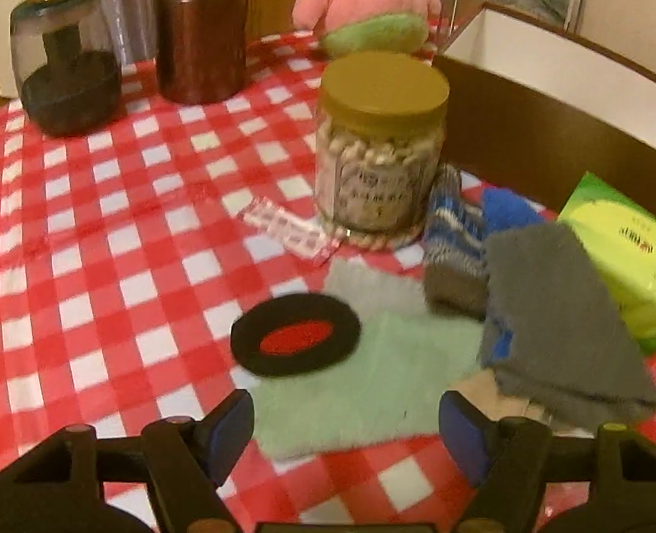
Distance (the mint-green towel at (359,385), the folded grey fleece cloth at (551,317)) - 13 cm.
3D dist the spot at pixel (593,379) to the spot at pixel (108,178) - 45 cm.
est. distance the spot at pixel (273,499) to the spot at pixel (500,56) - 61 cm.
the folded grey fleece cloth at (551,317) distance to camera - 26 cm.
the mint-green towel at (359,385) depth - 30 cm.
farther of the spot at pixel (208,50) and the spot at pixel (273,499) - The spot at pixel (208,50).
